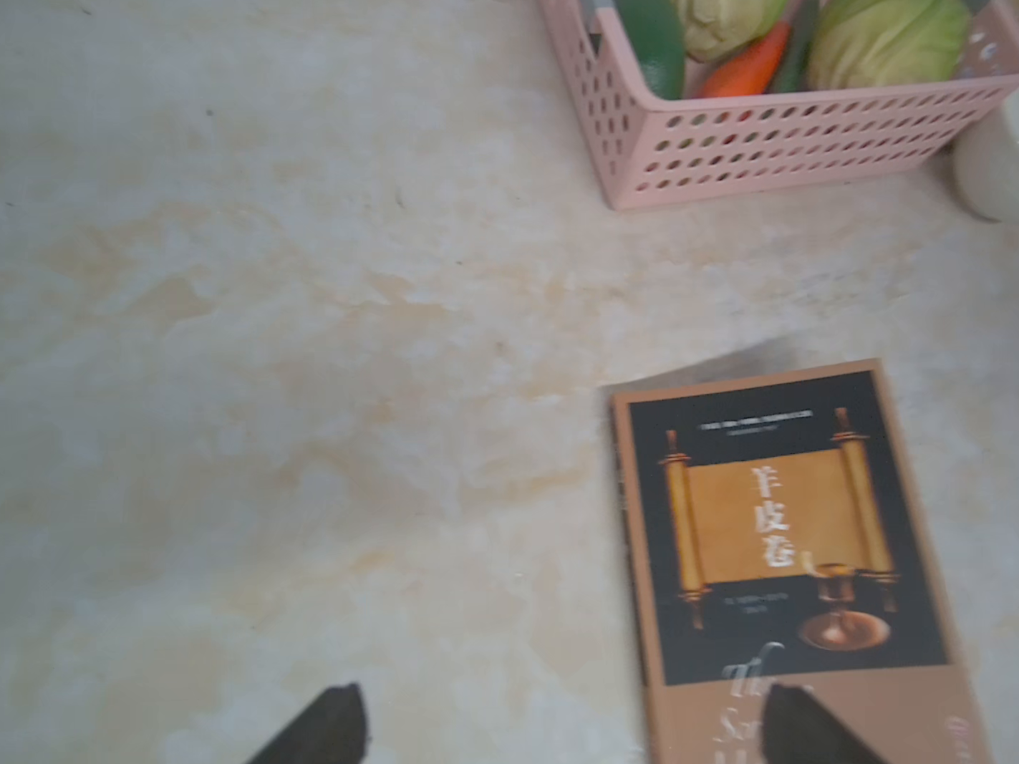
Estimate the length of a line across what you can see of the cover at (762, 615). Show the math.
True size ≈ 14.1 cm
Edge pixels: (639, 629), (944, 595)
Size in the image = √((944 − 639)² + (629 − 595)²) = 307 px
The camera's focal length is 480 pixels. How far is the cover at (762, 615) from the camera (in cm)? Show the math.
Distance = focal length × true size / size in the image = 480 × 14.1 / 307 = 22.0 cm
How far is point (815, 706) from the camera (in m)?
0.083
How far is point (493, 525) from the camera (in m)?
0.253
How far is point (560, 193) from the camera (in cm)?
31.5
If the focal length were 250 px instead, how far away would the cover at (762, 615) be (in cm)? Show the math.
Distance = focal length × true size / size in the image = 250 × 14.1 / 307 = 11.5 cm
